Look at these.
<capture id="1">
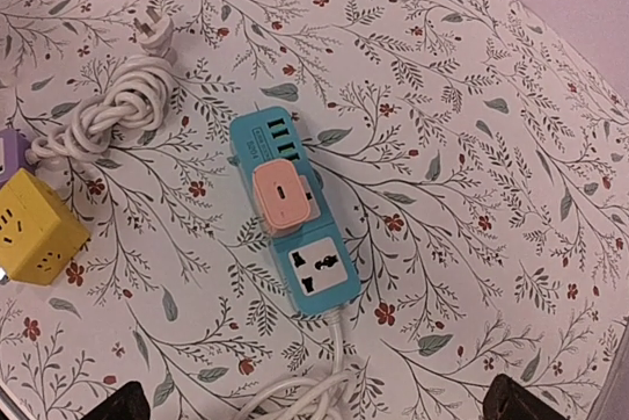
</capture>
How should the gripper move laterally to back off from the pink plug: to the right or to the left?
right

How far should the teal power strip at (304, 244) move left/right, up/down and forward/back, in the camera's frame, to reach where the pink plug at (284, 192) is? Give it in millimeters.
left: 11 millimetres, up: 36 millimetres, back: 37 millimetres

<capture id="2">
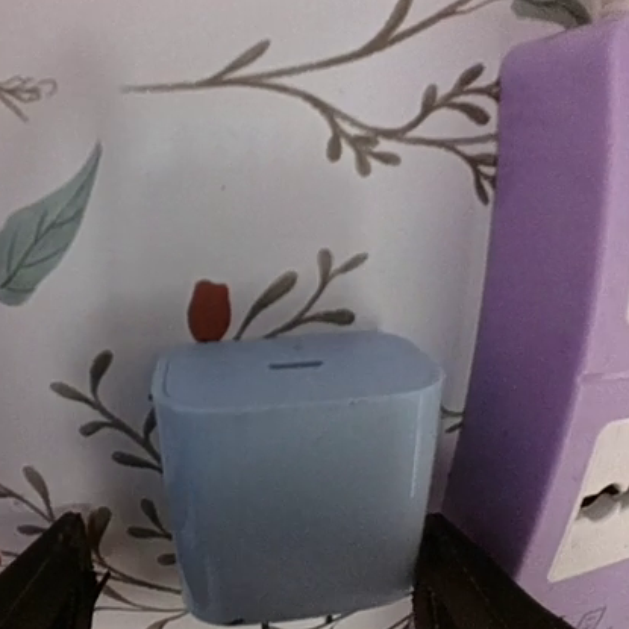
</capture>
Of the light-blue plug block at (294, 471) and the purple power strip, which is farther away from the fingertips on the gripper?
the purple power strip

